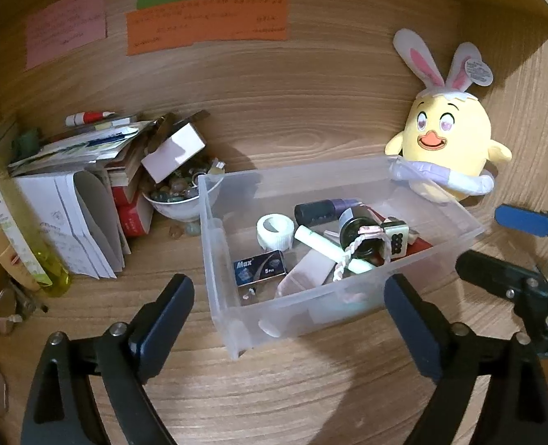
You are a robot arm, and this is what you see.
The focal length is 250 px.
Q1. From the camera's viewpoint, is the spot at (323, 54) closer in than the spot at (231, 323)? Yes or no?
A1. No

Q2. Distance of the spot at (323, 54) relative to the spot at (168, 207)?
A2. Roughly 0.283 m

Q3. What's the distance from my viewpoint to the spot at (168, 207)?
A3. Roughly 0.265 m

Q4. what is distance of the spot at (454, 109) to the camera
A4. Roughly 0.252 m

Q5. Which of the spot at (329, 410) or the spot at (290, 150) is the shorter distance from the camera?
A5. The spot at (329, 410)

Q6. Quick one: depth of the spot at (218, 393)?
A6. Roughly 0.161 m

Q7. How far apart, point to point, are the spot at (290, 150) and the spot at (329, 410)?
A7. Roughly 0.336 m

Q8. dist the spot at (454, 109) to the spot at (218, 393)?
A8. Roughly 0.419 m

